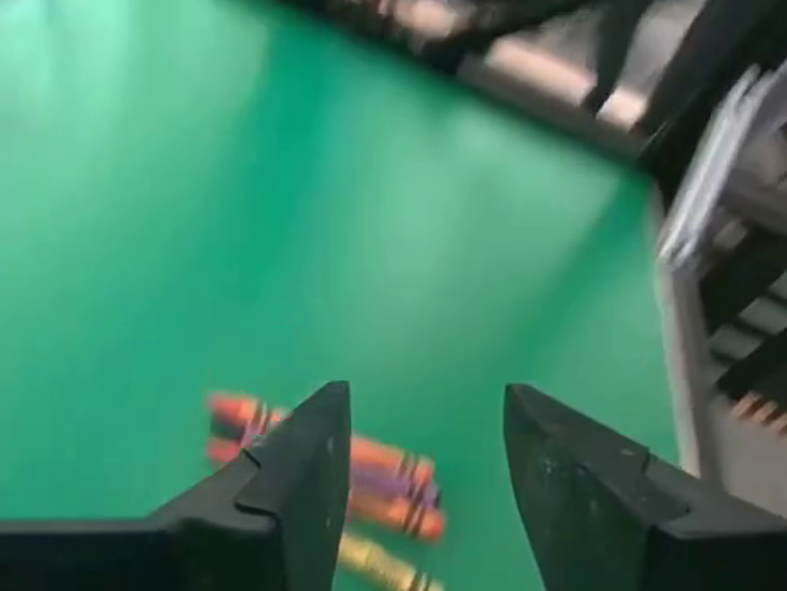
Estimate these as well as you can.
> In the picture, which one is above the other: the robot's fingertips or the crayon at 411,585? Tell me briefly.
In the picture, the robot's fingertips are above the crayon at 411,585.
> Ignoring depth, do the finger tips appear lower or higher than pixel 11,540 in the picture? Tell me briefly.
The finger tips are higher in the picture.
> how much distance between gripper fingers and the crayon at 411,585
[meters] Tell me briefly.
Close to 0.109 m.
